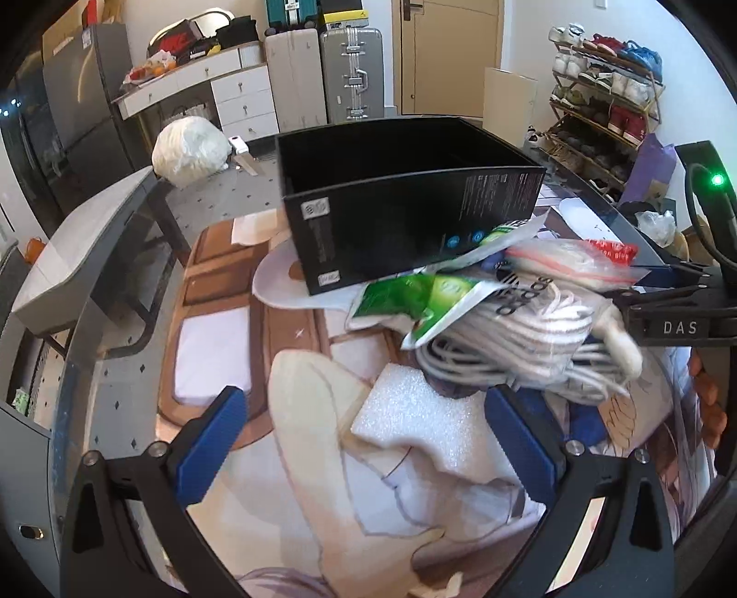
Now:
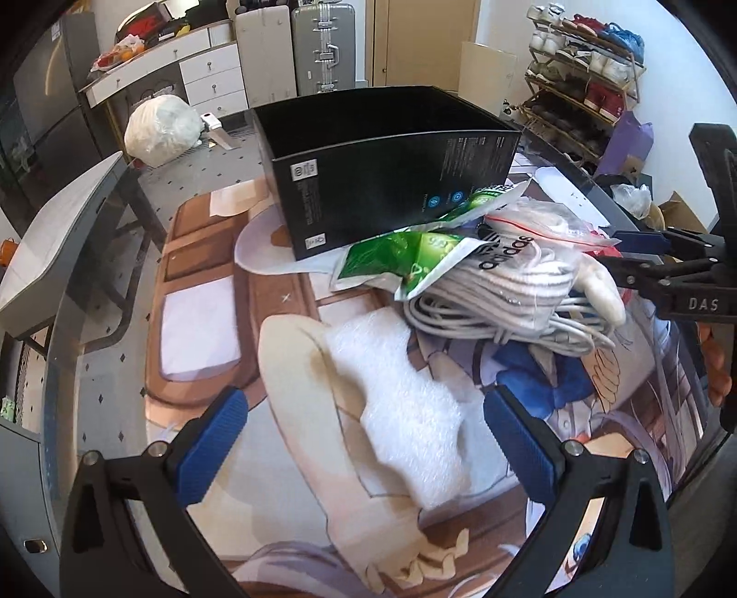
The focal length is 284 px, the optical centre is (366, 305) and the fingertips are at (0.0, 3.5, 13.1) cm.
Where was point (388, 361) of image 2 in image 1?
[395, 401]
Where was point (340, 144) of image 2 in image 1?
[355, 181]
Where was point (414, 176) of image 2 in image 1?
[432, 215]
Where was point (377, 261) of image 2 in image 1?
[390, 302]
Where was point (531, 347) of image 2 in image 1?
[544, 394]
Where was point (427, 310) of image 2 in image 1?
[439, 354]
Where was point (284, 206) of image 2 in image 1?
[296, 243]
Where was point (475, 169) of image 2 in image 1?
[496, 208]
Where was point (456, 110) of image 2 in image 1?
[479, 144]
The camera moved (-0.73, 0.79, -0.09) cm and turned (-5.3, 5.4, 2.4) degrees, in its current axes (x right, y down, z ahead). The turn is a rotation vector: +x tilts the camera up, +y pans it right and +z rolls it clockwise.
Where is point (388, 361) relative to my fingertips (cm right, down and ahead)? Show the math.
In image 1: (395, 401)
Lens distortion: small
With the camera's turn undone = (395, 401) rotated by (5.3, -5.4, -2.4) degrees = (371, 371)
Shift in x = 371 - 388 = -17 px
Pixels from centre = 371 - 366 = 5 px
Depth = (focal length · move right - pixels from centre · move ahead) / shift = (284 · (-0.73) - 5 · (-0.09)) / (-17) = (-207.32 - (-0.45)) / (-17) = -206.87 / (-17) = 12.2 cm
Right of the camera = (x - centre x) · depth / focal length = (388 - 366) · 12.2 / 284 = 0.9 cm
Down from the camera = (y - centre y) · depth / focal length = (361 - 305) · 12.2 / 284 = 2.4 cm
Offset = (right, down, depth) - fingertips = (0.9, 2.4, 12.2) - (0.0, 3.5, 13.1) = (0.9, -1.1, -0.9) cm
Between the fingers? maybe
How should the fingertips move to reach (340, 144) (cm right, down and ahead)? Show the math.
In image 1: (355, 181)
Lens distortion: too large to triangulate
Depth by eye ≈ 12.2 cm
Right of the camera ≈ -1.3 cm
Down from the camera ≈ -7.9 cm
Offset = (right, down, depth) - fingertips = (-1.3, -7.9, 12.2) - (0.0, 3.5, 13.1) = (-1.3, -11.4, -0.9) cm
Between the fingers? no
